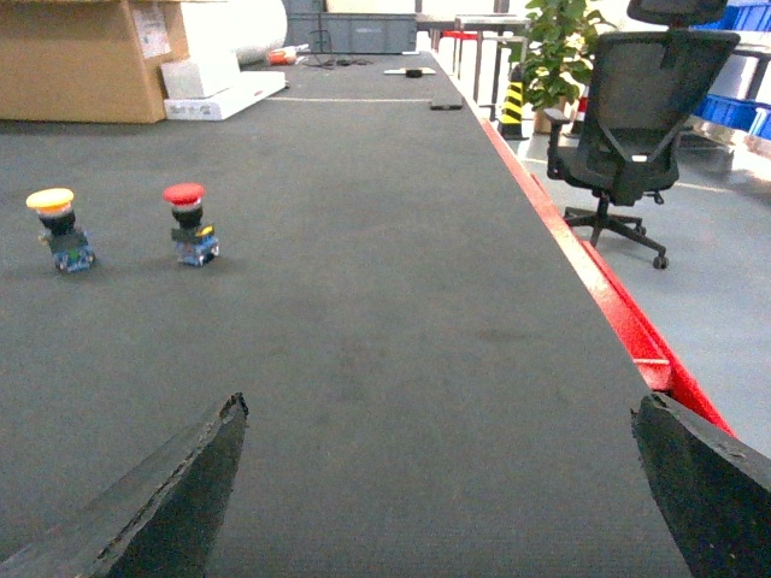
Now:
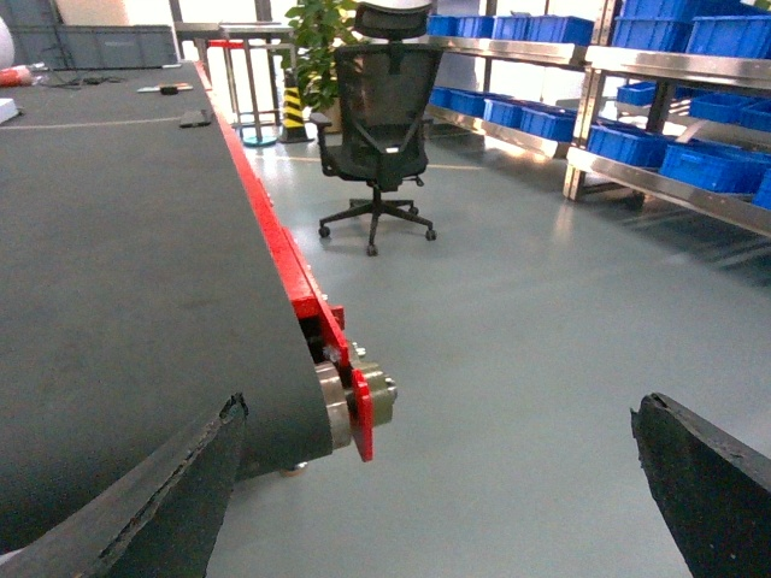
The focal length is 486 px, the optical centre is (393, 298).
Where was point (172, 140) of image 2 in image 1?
[425, 121]
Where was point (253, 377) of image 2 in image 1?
[616, 492]
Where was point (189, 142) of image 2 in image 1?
[443, 125]
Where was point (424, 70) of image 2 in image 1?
[706, 65]
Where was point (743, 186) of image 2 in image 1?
out of view
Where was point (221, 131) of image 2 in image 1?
[474, 117]
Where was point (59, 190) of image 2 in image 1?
[321, 162]
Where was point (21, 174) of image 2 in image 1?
[287, 141]
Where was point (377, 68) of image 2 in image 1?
[646, 60]
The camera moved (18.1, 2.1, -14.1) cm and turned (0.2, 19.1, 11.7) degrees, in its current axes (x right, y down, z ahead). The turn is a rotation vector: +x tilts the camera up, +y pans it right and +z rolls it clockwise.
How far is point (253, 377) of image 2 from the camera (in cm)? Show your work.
In image 1: (616, 492)
Lens distortion: small
Without the rotation = (616, 492) rotated by (-0.2, -19.1, -11.7) degrees = (472, 446)
Parallax in x = 472 - 253 = 219 px
Pixels from centre = 472 - 393 = 79 px
Depth = (focal length · move right - pixels from centre · move ahead) / parallax = (486 · 18.1 - 79 · (-14.1)) / 219 = (8796.6 - (-1113.9)) / 219 = 9910.5 / 219 = 45.3 cm
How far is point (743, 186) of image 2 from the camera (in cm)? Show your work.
In image 1: out of view, so can't triangulate
Depth by eye ≈ 228.7 cm
